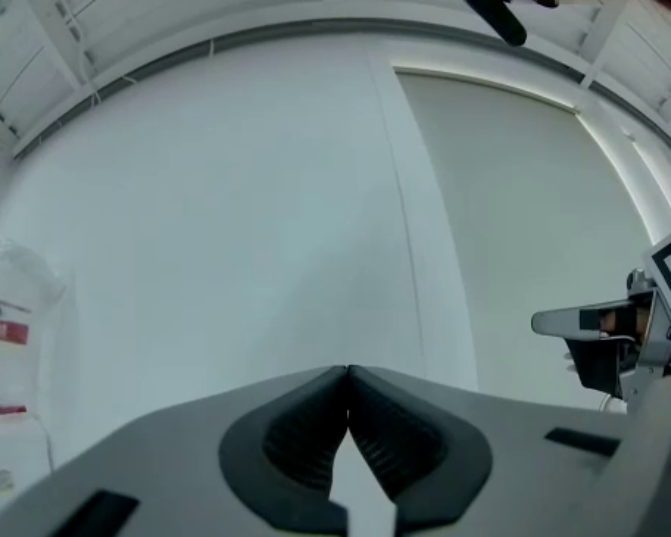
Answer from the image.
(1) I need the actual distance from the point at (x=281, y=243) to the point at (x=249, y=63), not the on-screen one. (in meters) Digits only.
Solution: 1.144
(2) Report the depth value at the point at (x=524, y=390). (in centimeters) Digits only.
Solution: 40.0
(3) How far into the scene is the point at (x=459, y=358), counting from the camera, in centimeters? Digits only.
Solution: 37.1
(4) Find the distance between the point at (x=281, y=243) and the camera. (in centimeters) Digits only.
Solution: 46.4
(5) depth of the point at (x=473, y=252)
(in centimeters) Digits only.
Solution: 52.6
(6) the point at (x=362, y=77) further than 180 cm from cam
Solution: No.
